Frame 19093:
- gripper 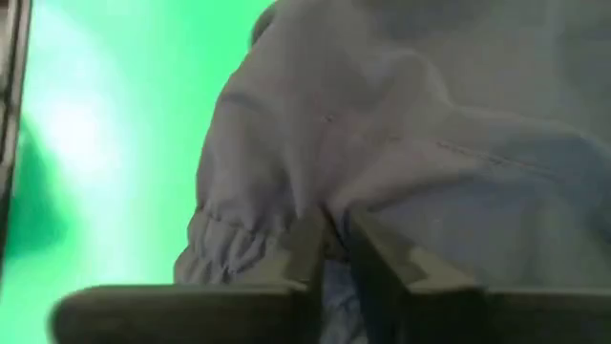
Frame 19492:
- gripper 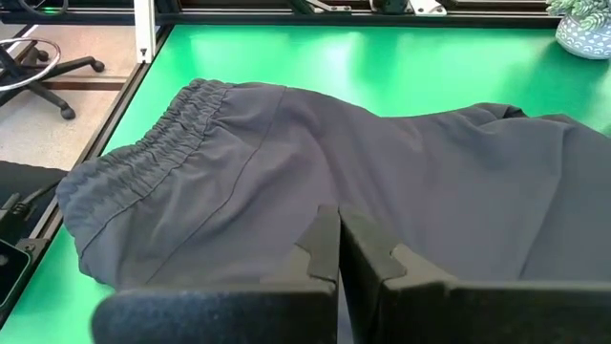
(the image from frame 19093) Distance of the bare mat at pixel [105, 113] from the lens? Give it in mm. 201 mm
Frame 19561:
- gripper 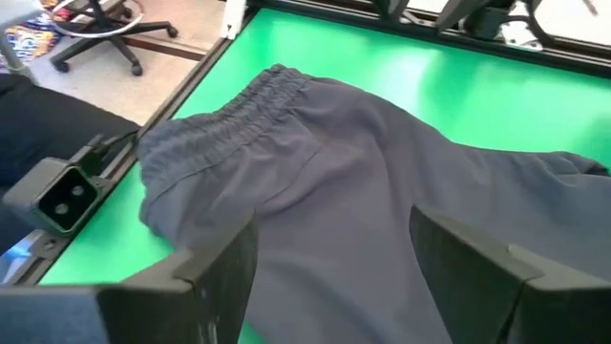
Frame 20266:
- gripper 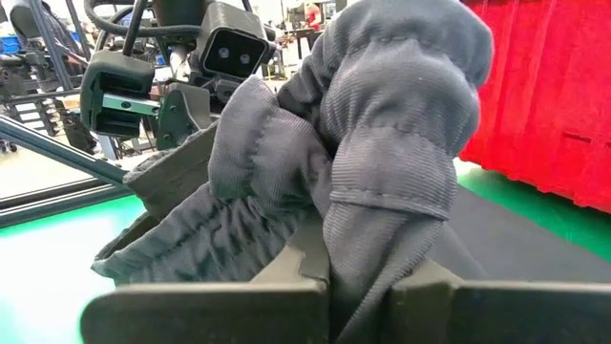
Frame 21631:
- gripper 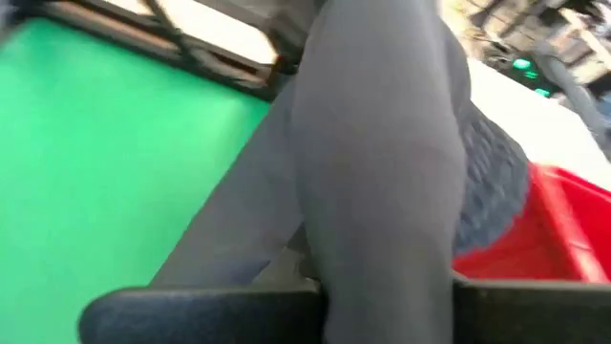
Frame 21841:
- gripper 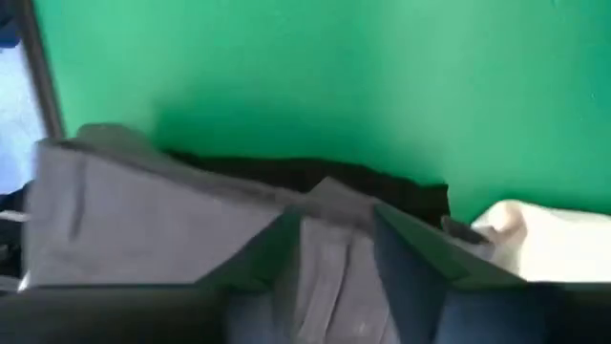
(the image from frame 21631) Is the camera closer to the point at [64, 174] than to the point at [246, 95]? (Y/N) Y
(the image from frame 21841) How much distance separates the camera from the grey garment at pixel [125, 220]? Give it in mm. 182 mm
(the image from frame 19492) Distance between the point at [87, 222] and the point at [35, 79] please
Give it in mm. 1858 mm
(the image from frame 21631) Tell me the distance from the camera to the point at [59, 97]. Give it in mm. 382 mm
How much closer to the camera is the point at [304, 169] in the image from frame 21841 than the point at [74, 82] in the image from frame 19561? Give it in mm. 1315 mm
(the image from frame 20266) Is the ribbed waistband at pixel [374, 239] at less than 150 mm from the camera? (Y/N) Y
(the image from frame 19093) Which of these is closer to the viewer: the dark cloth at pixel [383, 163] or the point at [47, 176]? The dark cloth at pixel [383, 163]
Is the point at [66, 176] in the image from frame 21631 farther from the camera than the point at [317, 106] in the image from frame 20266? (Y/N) Y
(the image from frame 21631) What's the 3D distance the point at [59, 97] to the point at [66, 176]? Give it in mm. 115 mm
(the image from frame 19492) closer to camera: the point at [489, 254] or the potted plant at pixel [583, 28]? The point at [489, 254]
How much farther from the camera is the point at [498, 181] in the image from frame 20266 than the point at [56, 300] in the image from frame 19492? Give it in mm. 145 mm
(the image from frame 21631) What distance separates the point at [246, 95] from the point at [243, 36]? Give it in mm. 120 mm
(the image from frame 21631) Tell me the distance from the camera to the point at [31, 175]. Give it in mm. 326 mm
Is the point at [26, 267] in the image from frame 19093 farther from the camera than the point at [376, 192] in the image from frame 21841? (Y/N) N
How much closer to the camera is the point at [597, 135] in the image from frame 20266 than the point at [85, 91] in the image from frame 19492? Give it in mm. 1409 mm
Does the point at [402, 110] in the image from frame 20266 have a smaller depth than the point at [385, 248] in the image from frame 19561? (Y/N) Y
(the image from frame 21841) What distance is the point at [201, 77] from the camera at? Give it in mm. 244 mm
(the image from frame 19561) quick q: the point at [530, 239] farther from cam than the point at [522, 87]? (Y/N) N
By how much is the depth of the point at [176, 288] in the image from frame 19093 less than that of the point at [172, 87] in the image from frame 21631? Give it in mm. 424 mm
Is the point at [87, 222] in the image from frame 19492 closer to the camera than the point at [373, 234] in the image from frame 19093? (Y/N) N
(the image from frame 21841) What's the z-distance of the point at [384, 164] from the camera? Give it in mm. 251 mm
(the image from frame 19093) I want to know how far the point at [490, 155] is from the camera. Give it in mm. 120 mm
